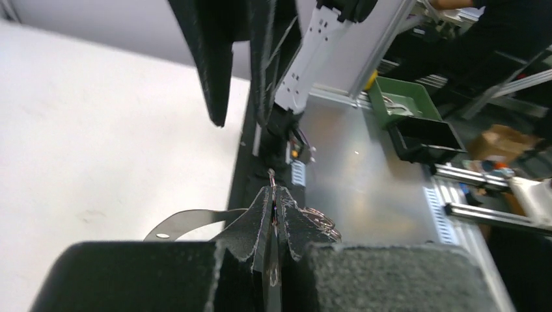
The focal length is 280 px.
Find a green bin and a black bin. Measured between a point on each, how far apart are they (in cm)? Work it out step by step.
Green bin: at (407, 93), depth ≈ 99.5 cm
Black bin: at (422, 149), depth ≈ 75.6 cm
Difference in the image plane ≈ 21.5 cm
Depth difference = 99.5 - 75.6 = 23.9 cm
Straight-line distance = √(difference in the image plane² + depth difference²) = √(21.5² + 23.9²) = 32.1 cm
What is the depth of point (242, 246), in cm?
7.4
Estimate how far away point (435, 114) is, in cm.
88.7
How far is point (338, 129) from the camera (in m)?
0.81
